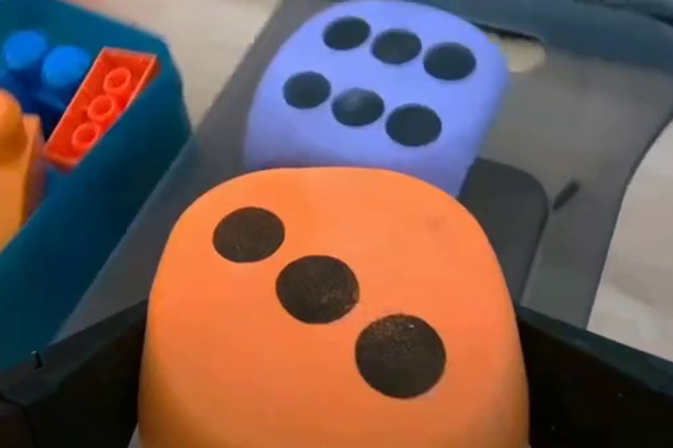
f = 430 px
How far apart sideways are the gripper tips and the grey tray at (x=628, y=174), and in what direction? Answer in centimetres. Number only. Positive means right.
15.6

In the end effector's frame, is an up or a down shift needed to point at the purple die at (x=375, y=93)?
up

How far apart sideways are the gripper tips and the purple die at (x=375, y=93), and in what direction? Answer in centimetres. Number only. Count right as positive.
2.2

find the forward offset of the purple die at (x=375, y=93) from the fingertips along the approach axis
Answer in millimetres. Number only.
54

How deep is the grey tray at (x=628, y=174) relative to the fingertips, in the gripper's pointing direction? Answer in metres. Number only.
0.105

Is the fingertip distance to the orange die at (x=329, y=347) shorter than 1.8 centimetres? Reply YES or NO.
NO.

